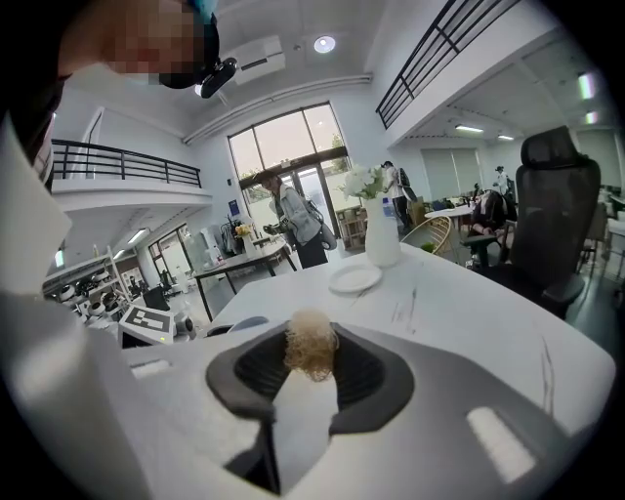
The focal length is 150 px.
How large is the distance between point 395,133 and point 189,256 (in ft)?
22.916

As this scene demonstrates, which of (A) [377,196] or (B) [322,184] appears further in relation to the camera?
(B) [322,184]

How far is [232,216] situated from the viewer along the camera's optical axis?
407.3 centimetres

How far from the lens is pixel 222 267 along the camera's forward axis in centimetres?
145.9

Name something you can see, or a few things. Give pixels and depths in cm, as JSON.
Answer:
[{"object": "brush", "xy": [310, 350], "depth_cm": 8.1}]

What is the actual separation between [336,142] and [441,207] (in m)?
3.581

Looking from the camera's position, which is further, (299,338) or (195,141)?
(195,141)

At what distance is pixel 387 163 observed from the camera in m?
3.433

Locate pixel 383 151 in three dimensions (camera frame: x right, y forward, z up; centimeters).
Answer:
(197.6, 351.0, 280.0)

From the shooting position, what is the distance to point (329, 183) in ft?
13.301

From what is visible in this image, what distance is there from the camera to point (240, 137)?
3679 mm

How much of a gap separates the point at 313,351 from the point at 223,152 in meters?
5.458

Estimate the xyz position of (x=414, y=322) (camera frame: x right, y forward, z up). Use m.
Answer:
(0.165, 0.199, -0.119)

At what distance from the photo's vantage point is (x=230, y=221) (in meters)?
4.027

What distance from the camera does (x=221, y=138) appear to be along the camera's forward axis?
138.45 inches

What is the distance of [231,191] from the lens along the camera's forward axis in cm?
392.5

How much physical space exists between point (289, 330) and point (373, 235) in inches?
15.30

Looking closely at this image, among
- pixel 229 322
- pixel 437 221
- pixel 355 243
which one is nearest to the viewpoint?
pixel 229 322
